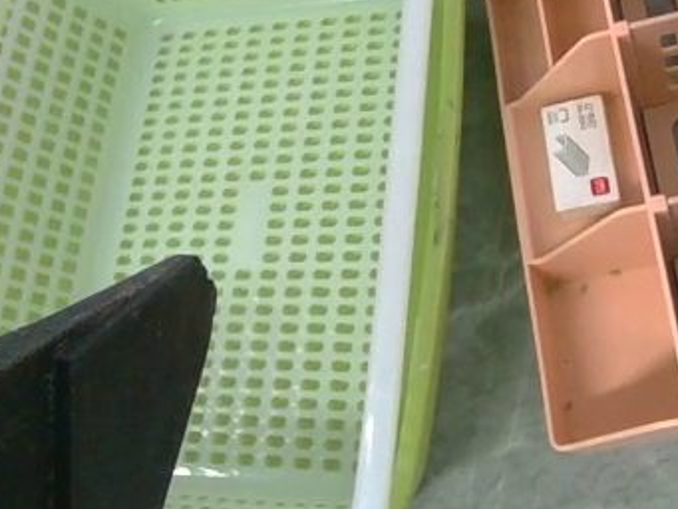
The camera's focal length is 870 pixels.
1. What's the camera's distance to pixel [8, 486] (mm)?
Pixel [8, 486] appears at a camera distance of 99 mm.
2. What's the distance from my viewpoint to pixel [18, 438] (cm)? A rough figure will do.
The range from the camera to pixel [18, 438] is 10 cm.
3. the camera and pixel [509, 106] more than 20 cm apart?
Yes
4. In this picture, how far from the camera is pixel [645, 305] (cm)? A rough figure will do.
Pixel [645, 305] is at a depth of 40 cm.
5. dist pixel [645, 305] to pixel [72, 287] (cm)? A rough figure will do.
Pixel [645, 305] and pixel [72, 287] are 31 cm apart.
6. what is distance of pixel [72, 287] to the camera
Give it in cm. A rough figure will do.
From where the picture was taken, pixel [72, 287] is about 52 cm away.
